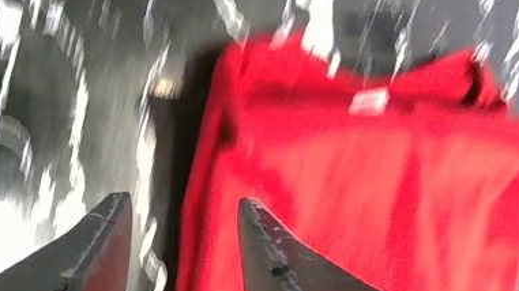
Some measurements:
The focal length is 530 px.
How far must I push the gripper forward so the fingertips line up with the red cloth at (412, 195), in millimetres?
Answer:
64 mm in the pointing direction.
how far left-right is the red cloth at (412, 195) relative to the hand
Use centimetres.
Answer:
Approximately 10.7 cm to the right.
